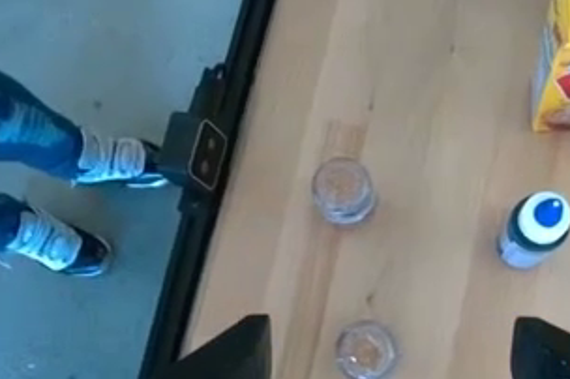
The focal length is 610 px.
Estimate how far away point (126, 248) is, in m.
1.35
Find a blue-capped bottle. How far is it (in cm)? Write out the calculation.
Pixel: (537, 231)
Opposite edges: (514, 210), (554, 249)
Size in pixels = √((554 − 514)² + (249 − 210)²) = 56 px
Real size ≈ 3.1 cm
Depth = focal length × real size / size in pixels = 610 × 3.1 / 56 = 33.8 cm
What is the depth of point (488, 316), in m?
0.42
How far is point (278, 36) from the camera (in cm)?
48.8
